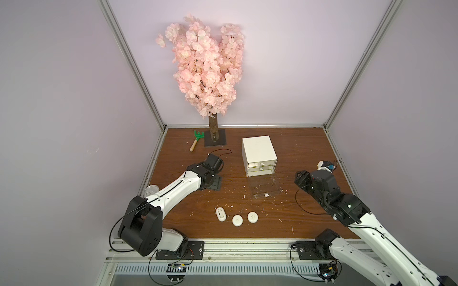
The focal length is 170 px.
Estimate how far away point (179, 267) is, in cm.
72.7
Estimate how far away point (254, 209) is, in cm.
86.3
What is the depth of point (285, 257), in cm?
73.8
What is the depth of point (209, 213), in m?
0.86
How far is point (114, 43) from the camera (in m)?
0.81
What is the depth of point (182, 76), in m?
0.73
